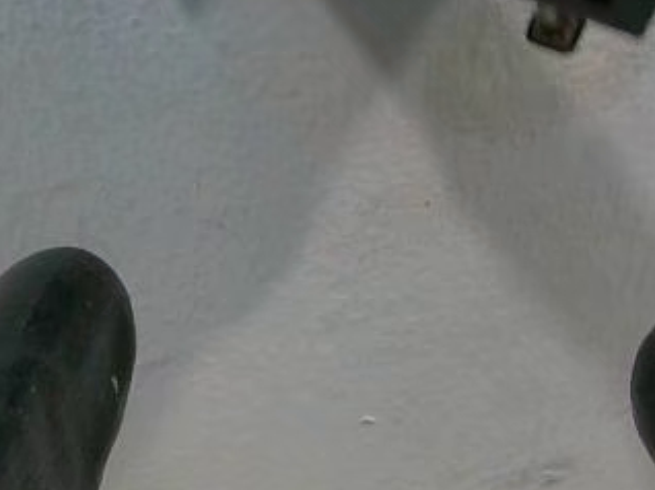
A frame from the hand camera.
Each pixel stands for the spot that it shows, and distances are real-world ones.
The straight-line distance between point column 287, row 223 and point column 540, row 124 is 7.4 cm.
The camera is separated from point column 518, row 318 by 26.1 cm.
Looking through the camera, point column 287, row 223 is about 22.5 cm away.
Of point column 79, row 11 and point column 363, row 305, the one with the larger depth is point column 363, row 305.
